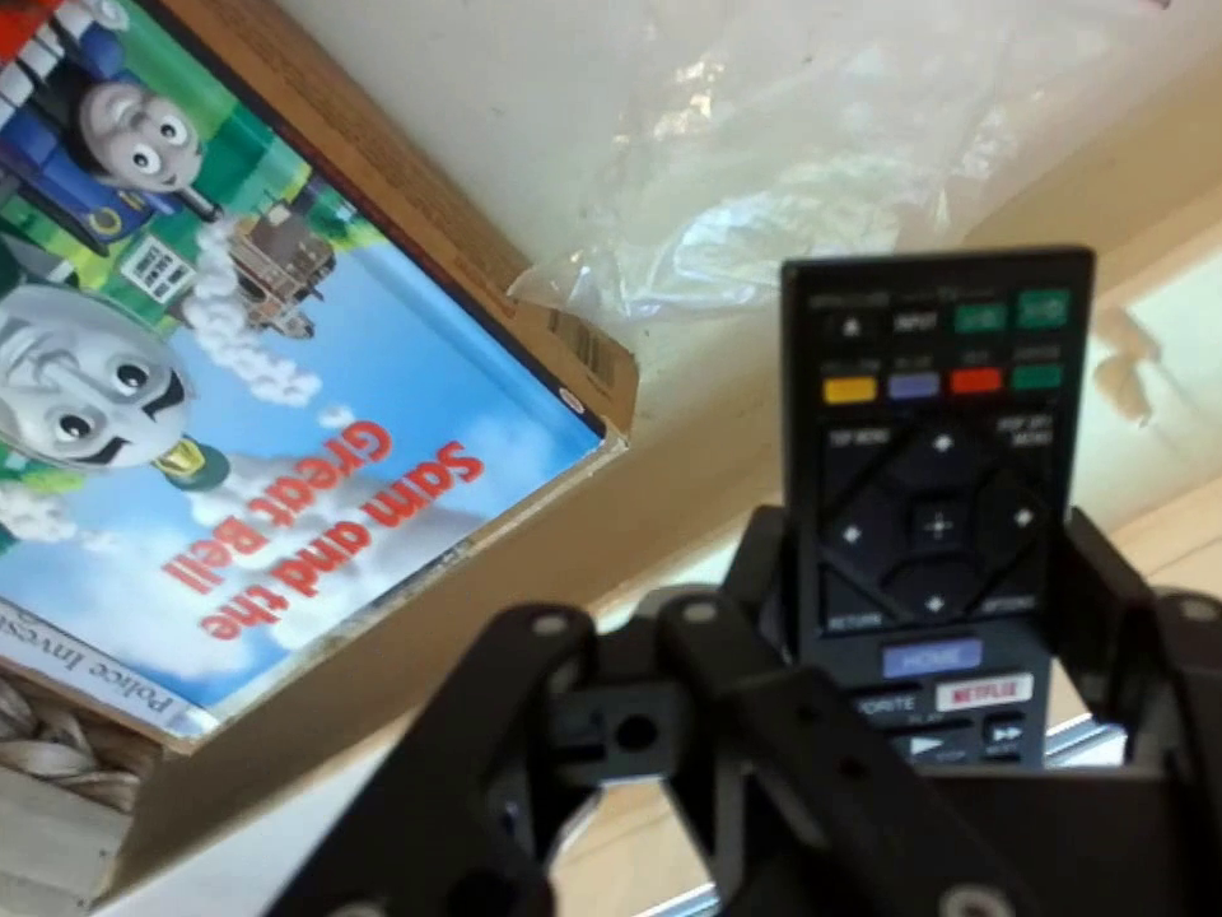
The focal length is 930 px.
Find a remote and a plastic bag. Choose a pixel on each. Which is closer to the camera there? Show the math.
Remote: at (931, 339), depth ≈ 13.6 cm
Plastic bag: at (835, 119), depth ≈ 30.7 cm
Compare the depths: 13.6 < 30.7
Answer: remote
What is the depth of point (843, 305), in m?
0.13
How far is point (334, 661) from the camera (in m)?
0.44
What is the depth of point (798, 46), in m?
0.29
